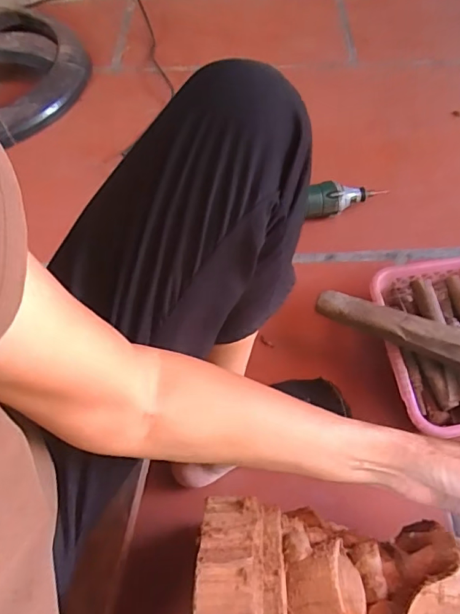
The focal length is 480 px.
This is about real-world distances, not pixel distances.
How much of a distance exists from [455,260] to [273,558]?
0.459 metres

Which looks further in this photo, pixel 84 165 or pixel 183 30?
pixel 183 30

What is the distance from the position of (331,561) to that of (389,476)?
80 mm

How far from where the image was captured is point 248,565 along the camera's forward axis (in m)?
0.355

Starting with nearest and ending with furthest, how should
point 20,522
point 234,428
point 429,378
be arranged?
point 20,522 < point 234,428 < point 429,378

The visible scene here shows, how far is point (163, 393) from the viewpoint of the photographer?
342 mm

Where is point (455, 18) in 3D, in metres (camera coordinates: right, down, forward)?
(0.555, -0.710, 1.105)

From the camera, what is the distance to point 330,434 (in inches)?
14.78

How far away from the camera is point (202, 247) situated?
350 mm

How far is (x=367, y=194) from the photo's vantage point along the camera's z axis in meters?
0.790

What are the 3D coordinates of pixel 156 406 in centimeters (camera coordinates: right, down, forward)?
(-4.9, 6.8, 34.0)

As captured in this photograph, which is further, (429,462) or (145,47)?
(145,47)

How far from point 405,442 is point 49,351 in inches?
10.89

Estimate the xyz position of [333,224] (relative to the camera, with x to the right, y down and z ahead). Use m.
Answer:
(0.182, -0.144, 0.817)

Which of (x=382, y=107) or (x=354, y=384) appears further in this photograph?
(x=382, y=107)

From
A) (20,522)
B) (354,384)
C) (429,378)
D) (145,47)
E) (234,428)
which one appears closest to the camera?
(20,522)

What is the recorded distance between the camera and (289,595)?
36.4cm

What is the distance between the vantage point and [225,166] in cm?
33.4

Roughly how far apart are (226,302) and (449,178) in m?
0.668

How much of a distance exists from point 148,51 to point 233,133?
911mm

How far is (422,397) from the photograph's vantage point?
566mm

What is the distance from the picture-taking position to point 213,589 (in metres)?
0.349

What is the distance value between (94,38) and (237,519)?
1156mm
